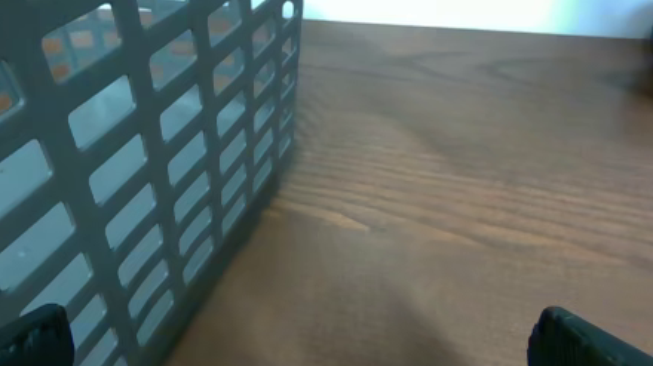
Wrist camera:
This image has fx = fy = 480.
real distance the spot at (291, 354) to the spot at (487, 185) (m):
0.192
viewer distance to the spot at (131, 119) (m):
0.153
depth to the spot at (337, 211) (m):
0.342
